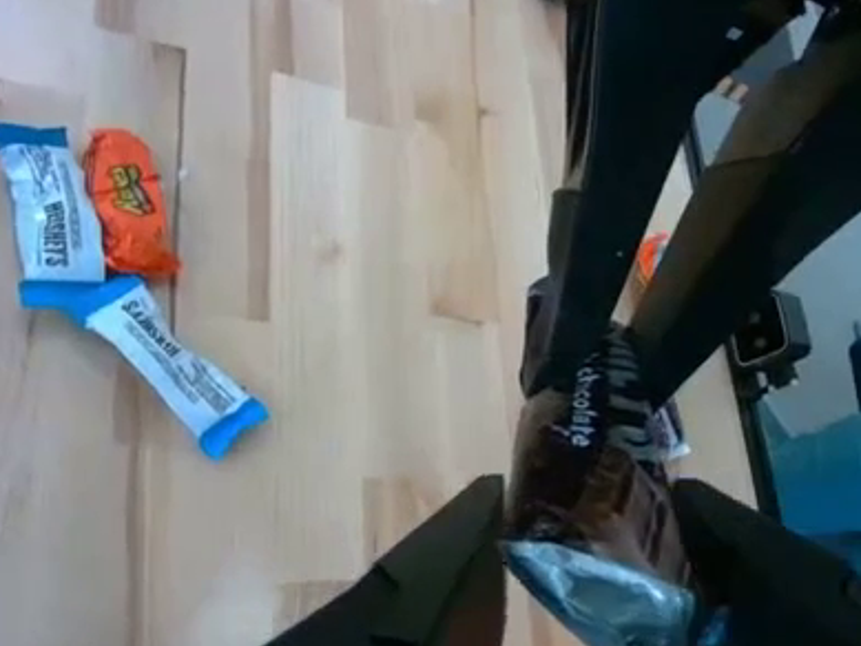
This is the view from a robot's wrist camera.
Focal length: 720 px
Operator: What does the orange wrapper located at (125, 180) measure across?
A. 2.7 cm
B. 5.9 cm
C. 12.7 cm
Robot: A
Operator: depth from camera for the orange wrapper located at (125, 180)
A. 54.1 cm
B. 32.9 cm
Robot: B
